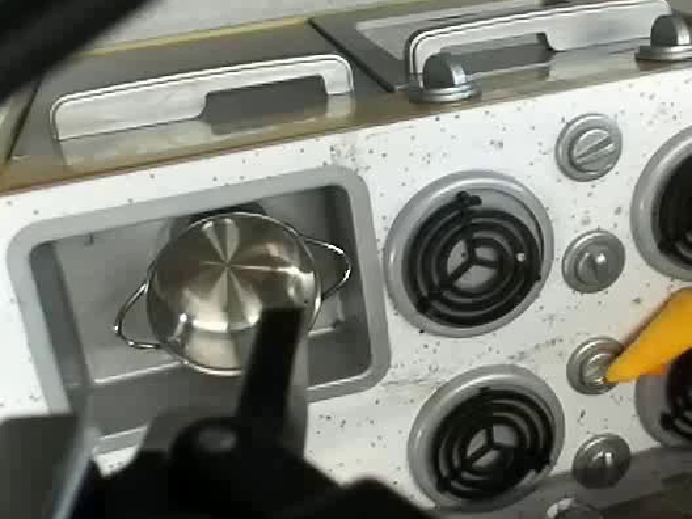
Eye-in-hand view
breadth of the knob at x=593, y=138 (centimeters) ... 5.2
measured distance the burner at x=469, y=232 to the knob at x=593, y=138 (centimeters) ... 12.1
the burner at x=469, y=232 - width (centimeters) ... 13.0
